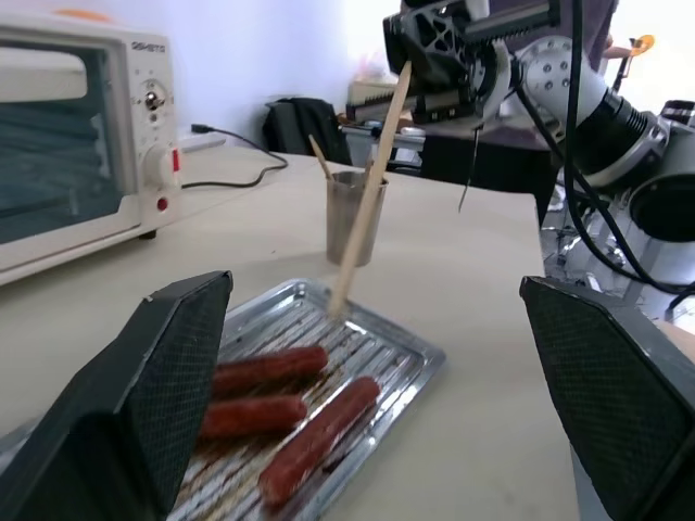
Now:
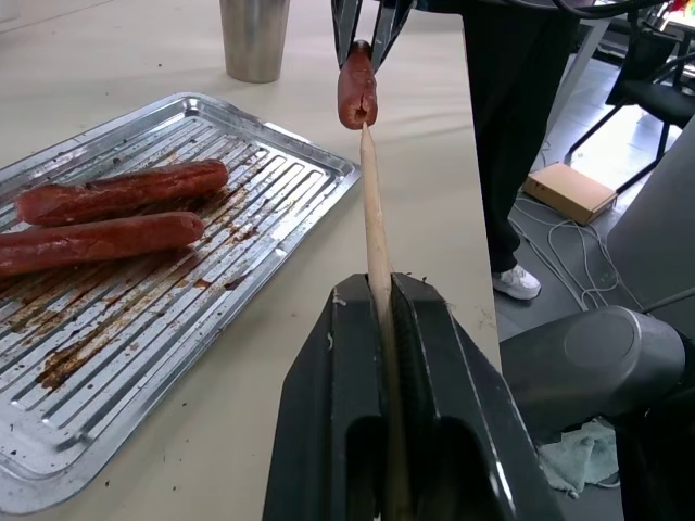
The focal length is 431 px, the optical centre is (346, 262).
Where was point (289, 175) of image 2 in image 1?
[378, 357]
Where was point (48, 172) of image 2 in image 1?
hidden
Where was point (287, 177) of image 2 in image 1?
[376, 359]
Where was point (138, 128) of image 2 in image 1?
[257, 311]
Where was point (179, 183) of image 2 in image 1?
[289, 367]
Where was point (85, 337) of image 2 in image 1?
[208, 509]
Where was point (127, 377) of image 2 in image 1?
out of view
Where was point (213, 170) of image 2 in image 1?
[316, 356]
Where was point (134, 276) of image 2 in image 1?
[247, 451]
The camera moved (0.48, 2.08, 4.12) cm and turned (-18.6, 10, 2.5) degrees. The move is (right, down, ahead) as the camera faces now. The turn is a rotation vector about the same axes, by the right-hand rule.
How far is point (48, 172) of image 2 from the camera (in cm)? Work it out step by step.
Match in image 1: hidden, so can't triangulate
Estimated depth ≈ 21.4 cm
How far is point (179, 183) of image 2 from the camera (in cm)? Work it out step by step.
Match in image 1: (289, 367)
Lens distortion: small
Corrected for the turn = (289, 367) rotated by (18.6, -10, -2.5) degrees = (214, 230)
Parallax in y = 230 − 183 = 47 px
Pixels from centre = 230 − 262 = -32 px
Depth = (focal length × move down − pixels from centre × move ahead) / parallax = (431 × 2.08 − (-32) × 4.12) / 47 = (896.48 − (-131.84)) / 47 = 1028.32 / 47 = 21.9 cm
